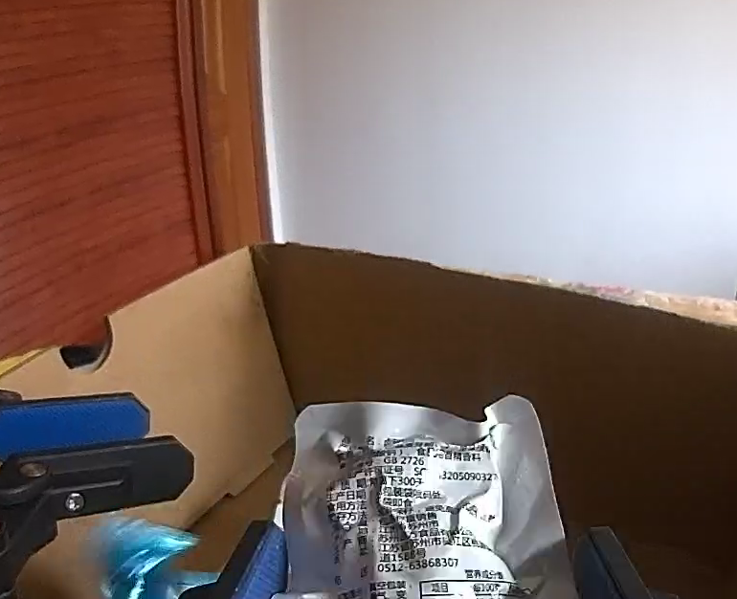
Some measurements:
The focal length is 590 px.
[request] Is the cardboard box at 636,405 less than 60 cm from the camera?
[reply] yes
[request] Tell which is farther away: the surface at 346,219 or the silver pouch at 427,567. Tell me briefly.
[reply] That's the surface at 346,219.
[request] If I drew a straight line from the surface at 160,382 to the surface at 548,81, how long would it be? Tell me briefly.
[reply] About 176.5 cm apart.
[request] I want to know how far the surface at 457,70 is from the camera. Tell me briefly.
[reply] That's 185.7 cm.
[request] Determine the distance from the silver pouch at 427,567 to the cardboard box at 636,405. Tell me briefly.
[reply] My estimate is 17.4 cm.
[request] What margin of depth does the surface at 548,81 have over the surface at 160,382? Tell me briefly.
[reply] My estimate is 145.8 cm.
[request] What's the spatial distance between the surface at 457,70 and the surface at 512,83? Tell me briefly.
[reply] Just about 19.3 cm.
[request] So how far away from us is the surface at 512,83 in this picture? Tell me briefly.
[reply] Roughly 179.2 cm.
